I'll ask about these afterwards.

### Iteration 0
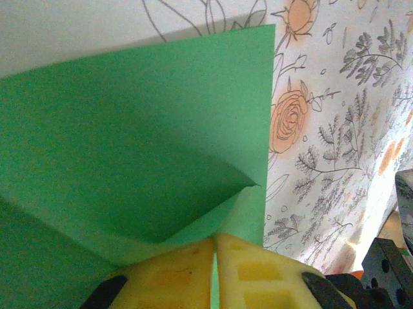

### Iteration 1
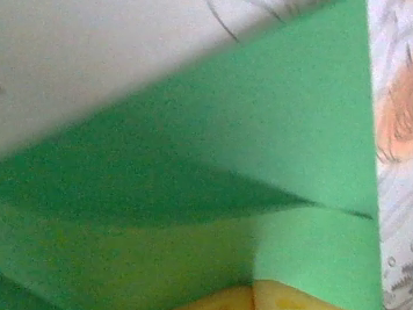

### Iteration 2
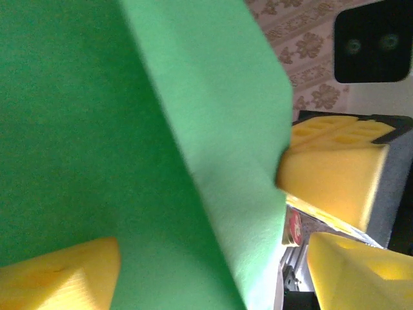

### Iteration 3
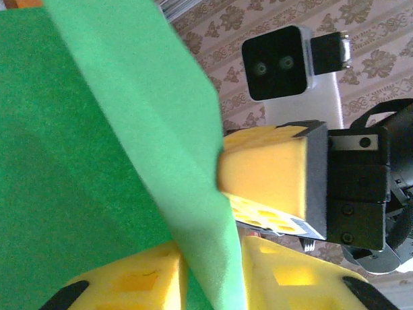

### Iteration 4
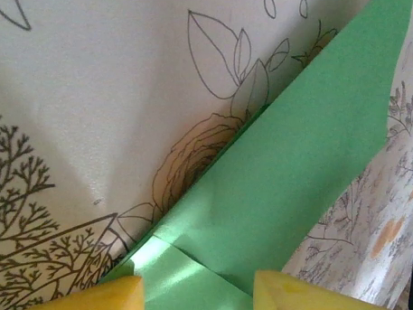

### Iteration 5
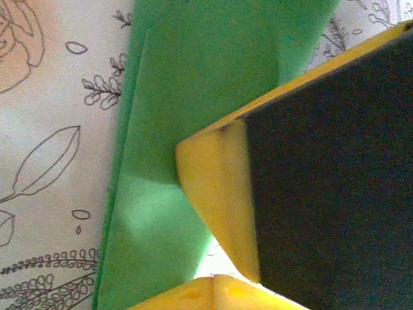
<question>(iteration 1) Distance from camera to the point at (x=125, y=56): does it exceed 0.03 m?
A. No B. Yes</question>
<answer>B</answer>
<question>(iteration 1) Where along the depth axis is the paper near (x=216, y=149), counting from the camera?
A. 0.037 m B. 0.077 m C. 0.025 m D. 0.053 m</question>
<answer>B</answer>
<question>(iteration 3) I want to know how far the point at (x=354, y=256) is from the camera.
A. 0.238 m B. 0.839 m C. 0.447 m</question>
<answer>A</answer>
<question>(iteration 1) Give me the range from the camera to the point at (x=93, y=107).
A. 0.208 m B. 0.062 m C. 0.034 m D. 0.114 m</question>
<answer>B</answer>
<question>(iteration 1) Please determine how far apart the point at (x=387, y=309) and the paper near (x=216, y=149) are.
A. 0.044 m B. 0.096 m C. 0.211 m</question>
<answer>B</answer>
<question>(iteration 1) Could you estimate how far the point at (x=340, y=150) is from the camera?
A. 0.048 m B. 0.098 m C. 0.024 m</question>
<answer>B</answer>
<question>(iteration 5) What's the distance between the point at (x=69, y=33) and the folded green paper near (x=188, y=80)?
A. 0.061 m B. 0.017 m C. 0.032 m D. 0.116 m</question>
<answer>C</answer>
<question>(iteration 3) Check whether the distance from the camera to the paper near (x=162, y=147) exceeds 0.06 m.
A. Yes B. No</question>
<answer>A</answer>
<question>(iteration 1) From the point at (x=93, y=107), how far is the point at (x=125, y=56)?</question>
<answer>0.008 m</answer>
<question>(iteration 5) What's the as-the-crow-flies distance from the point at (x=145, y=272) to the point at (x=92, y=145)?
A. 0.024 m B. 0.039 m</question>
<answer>B</answer>
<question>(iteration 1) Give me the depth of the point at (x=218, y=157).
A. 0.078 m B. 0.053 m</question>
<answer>A</answer>
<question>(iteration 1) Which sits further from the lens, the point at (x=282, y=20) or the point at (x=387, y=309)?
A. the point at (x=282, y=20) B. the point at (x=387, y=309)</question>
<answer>B</answer>
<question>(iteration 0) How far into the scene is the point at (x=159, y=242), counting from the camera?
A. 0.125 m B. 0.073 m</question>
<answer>B</answer>
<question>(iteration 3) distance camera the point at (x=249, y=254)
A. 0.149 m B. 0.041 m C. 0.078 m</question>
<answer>C</answer>
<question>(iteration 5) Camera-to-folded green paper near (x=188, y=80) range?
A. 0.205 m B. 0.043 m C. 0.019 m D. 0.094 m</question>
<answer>D</answer>
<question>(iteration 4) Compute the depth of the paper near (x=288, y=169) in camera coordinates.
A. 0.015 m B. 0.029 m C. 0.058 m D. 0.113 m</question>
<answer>D</answer>
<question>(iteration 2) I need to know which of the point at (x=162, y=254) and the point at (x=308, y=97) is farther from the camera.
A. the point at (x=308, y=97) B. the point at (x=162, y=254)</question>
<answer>A</answer>
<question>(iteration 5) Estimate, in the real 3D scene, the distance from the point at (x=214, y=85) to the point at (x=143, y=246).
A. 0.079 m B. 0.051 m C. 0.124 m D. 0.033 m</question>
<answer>B</answer>
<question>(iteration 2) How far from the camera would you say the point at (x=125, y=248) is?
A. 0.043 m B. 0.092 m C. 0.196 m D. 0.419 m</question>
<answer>B</answer>
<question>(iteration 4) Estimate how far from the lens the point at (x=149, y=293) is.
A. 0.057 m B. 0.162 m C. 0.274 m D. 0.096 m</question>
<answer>D</answer>
